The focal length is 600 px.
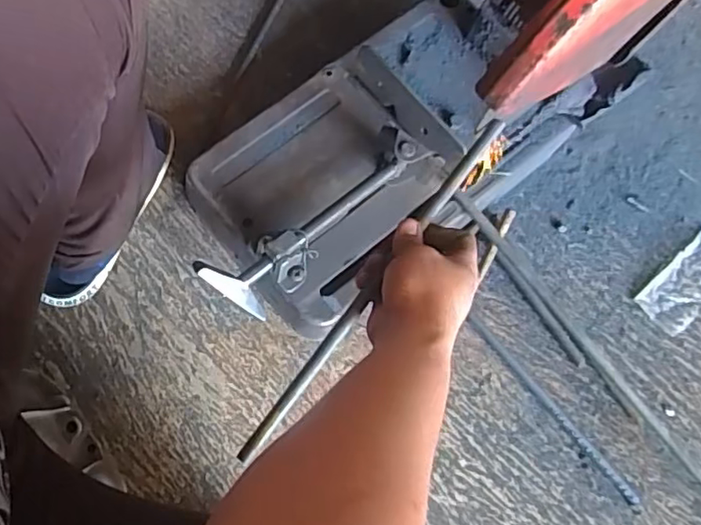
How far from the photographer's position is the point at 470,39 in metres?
0.789

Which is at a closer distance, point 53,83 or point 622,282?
point 53,83

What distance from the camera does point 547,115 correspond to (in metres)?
0.758

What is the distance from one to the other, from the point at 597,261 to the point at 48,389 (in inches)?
26.96

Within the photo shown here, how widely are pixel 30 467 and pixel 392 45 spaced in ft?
2.072

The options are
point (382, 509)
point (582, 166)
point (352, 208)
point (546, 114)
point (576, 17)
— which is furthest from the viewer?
point (582, 166)

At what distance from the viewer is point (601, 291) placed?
811 mm

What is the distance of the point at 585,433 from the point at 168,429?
0.479 meters

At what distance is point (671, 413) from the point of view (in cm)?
77.8

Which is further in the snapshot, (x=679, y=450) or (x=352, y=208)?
(x=679, y=450)

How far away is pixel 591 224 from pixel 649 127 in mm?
167

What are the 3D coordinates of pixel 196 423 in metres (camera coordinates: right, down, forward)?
(-0.180, 0.186, 0.668)

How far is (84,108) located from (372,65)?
1.434 feet

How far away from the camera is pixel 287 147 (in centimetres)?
71.7

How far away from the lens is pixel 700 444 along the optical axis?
771 millimetres

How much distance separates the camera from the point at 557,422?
749mm

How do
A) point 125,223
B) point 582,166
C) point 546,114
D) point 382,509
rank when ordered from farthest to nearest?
point 582,166
point 546,114
point 125,223
point 382,509

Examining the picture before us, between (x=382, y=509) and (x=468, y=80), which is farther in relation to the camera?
(x=468, y=80)

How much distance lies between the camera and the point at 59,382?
0.645 meters

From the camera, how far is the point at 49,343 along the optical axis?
2.164 ft

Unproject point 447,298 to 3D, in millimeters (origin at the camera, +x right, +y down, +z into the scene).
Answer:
(61, 24, 419)

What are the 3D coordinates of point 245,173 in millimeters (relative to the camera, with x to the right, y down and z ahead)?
(-128, -105, 695)

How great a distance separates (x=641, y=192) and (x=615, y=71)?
19.8cm
